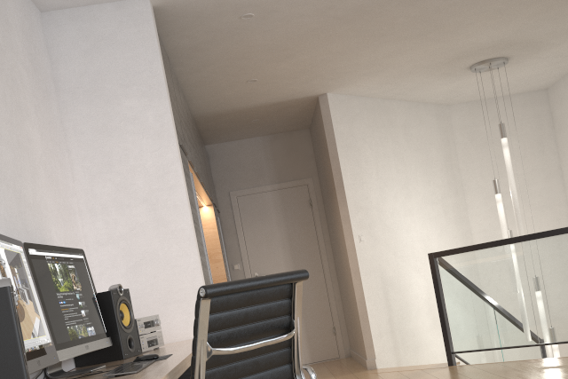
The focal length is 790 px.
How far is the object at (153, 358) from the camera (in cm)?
323.2
